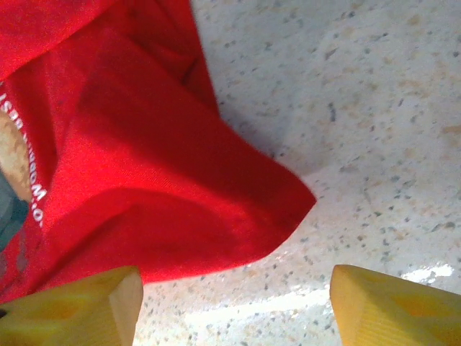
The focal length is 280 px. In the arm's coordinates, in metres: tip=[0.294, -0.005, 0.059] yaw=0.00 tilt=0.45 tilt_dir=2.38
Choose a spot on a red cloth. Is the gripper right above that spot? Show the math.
Red cloth: at (128, 72)
Where the gripper would land: (268, 230)
Gap right in the image ≈ -0.057 m
Gap up in the image ≈ 0.074 m
Image right, in the arm's axes = (cos(yaw), sin(yaw)) = (cos(0.00), sin(0.00)) = (1.000, 0.000)
Image up, in the arm's axes = (-sin(yaw), cos(yaw)) = (0.000, 1.000)
Move = gap right × image right + gap up × image up = -0.057 × (1.000, 0.000) + 0.074 × (0.000, 1.000) = (-0.057, 0.074) m
Goal = tip + move = (0.294, -0.005) + (-0.057, 0.074) = (0.237, 0.069) m
Length of the move = √((-0.057)² + 0.074²) = 0.093 m
Lined up (within 0.02 m)? 0.093 ≥ 0.02, so no
